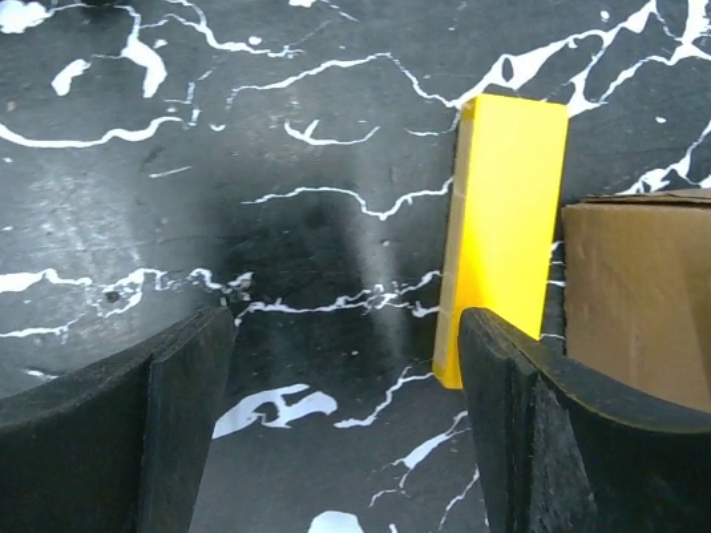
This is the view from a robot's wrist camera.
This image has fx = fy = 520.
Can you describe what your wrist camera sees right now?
I see a black surface with white marble-like veins, and my two dark gripper fingers reach in from the bottom corners. A long yellow block lies right of centre, partly behind the right finger. Beside it, a brown cardboard box is cut off by the right edge of the view.
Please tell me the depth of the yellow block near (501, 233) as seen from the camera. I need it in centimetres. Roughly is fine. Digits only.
15
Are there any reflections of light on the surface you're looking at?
Yes, there are soft, pale patches of glare on the dark surface.
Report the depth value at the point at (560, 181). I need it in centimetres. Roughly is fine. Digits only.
17
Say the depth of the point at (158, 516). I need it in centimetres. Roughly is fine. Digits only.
10
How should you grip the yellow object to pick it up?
Across its narrow width, by the long sides.
